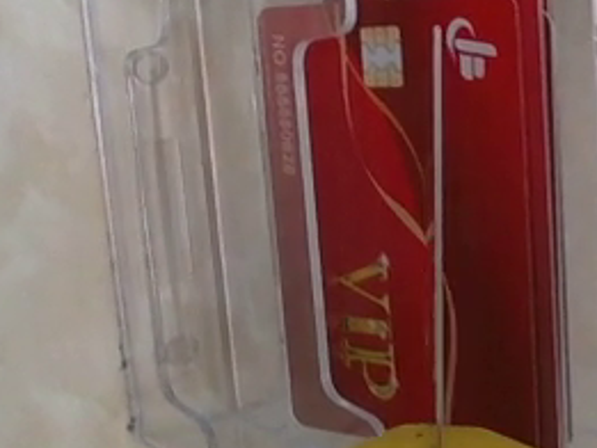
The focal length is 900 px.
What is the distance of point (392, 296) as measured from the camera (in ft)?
0.560

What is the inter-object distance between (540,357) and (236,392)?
0.269ft

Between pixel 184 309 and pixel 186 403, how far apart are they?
0.021 metres

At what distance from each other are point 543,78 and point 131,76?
0.289ft

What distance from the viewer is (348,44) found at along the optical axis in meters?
0.162

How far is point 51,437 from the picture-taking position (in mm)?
196

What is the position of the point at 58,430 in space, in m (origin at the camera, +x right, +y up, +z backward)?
(-0.048, -0.041, -0.197)

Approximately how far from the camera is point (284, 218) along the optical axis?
0.597 ft

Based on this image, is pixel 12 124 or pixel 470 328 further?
pixel 12 124

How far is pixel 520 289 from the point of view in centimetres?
15.2

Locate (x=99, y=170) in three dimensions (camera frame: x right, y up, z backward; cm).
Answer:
(-4.0, 1.1, -19.1)

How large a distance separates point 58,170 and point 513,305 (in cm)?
9.4

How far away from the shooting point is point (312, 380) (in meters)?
0.188

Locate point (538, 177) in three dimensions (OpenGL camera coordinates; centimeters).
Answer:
(3.9, 0.8, -14.5)

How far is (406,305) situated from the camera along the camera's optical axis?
0.555 ft

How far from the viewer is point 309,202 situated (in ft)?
0.580

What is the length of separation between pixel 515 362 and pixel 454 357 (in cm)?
1.3

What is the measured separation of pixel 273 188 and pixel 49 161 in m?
0.044

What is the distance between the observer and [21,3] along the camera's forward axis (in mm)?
178
